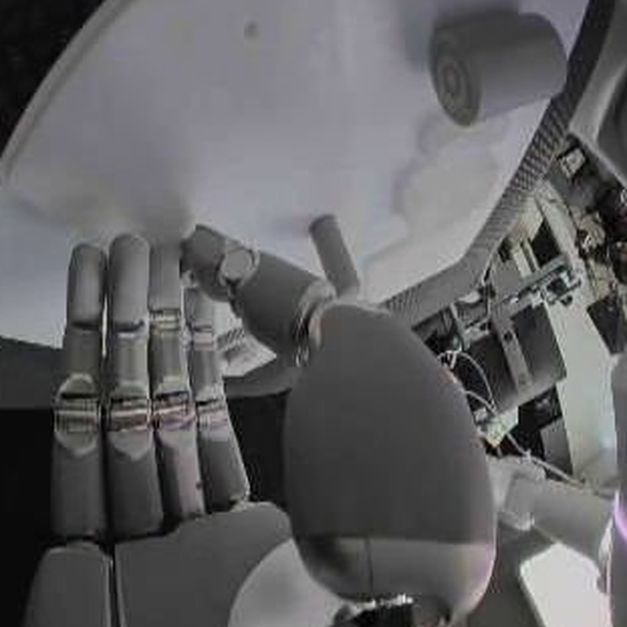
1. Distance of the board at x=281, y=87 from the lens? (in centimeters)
8.4 centimeters
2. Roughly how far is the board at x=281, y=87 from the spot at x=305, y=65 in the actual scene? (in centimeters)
1.1 centimeters
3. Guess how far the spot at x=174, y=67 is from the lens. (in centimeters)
6.1 centimeters
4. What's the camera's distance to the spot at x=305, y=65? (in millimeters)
82 millimeters
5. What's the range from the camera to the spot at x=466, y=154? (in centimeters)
16.9 centimeters
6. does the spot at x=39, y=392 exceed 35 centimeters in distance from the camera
No
